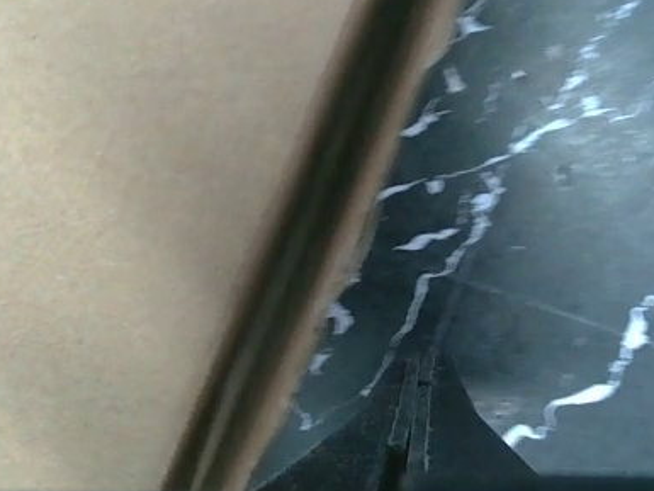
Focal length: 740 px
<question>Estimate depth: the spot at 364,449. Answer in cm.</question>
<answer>The depth is 9.2 cm.</answer>
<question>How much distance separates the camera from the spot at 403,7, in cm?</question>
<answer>I'd say 14.0 cm.</answer>
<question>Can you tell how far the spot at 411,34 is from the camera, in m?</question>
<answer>0.141 m from the camera.</answer>
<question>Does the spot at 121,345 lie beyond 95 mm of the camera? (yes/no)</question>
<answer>Yes</answer>
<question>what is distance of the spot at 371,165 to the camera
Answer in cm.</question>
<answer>Around 15.0 cm.</answer>
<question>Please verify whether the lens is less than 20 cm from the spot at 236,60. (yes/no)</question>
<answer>Yes</answer>
